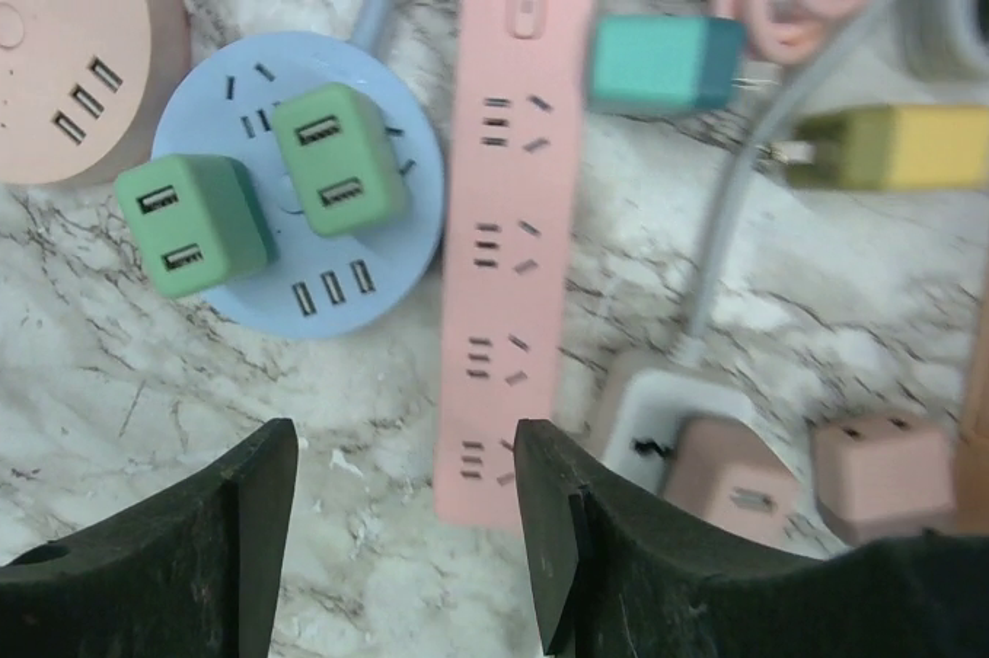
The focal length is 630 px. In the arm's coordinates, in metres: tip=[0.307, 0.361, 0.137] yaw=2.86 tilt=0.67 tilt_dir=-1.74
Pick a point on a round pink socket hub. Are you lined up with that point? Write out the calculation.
Round pink socket hub: at (31, 83)
Where the gripper would land, going straight down: (438, 351)
Offset right in the picture ~ -0.145 m
Offset up in the picture ~ 0.098 m
Picture right, in the arm's axes = (cos(yaw), sin(yaw)) = (cos(2.86), sin(2.86)) = (-0.961, 0.278)
Picture up, in the arm's axes = (-sin(yaw), cos(yaw)) = (-0.278, -0.961)
Move = offset right * picture right + offset up * picture up = -0.145 * (-0.961, 0.278) + 0.098 * (-0.278, -0.961) = (0.112, -0.134) m
Target = tip + move = (0.307, 0.361) + (0.112, -0.134) = (0.419, 0.227) m
Length of the move = sqrt(0.112**2 + (-0.134)**2) = 0.175 m
Lined up (within 0.02 m)? 0.175 >= 0.02, so no
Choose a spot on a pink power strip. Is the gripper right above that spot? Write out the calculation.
Pink power strip: at (520, 35)
Where the gripper would land, going straight down: (438, 351)
Offset right in the picture ~ 0.028 m
Offset up in the picture ~ 0.108 m
Picture right, in the arm's axes = (cos(yaw), sin(yaw)) = (cos(2.86), sin(2.86)) = (-0.961, 0.278)
Picture up, in the arm's axes = (-sin(yaw), cos(yaw)) = (-0.278, -0.961)
Move = offset right * picture right + offset up * picture up = 0.028 * (-0.961, 0.278) + 0.108 * (-0.278, -0.961) = (-0.057, -0.096) m
Target = tip + move = (0.307, 0.361) + (-0.057, -0.096) = (0.250, 0.265) m
Length of the move = sqrt((-0.057)**2 + (-0.096)**2) = 0.112 m
Lined up (within 0.02 m)? 0.112 >= 0.02, so no
